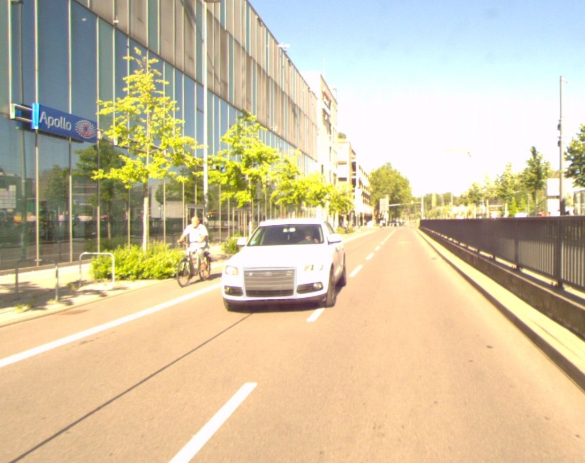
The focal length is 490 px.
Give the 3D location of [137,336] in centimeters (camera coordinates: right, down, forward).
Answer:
(-224, 161, 827)

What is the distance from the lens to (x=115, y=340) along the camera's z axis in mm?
8073

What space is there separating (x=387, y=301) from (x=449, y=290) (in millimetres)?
2031

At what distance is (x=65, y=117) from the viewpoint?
696 inches

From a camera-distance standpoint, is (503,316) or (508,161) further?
(508,161)

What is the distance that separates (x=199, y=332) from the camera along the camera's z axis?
26.9 ft

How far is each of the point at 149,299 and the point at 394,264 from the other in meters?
8.75

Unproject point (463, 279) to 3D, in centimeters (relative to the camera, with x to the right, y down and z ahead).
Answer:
(438, 124, 1176)

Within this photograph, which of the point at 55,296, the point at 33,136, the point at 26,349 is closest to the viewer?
the point at 26,349

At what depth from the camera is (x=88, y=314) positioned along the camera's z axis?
10.8 m

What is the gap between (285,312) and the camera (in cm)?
936

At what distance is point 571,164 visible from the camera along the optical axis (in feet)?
72.7

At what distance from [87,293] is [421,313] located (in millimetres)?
8607

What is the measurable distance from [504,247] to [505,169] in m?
35.0

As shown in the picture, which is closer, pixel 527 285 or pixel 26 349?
pixel 527 285

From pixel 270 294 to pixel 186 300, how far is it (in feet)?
12.8

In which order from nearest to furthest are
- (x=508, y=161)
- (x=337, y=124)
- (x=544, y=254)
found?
(x=544, y=254)
(x=508, y=161)
(x=337, y=124)

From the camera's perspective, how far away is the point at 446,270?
14.6 m

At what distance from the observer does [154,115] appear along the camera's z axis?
50.5 feet

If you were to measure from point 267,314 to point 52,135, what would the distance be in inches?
453

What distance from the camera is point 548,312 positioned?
5.85 metres

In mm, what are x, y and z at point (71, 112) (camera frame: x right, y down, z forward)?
(-7086, -4010, 18461)

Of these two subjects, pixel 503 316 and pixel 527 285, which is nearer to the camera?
pixel 503 316
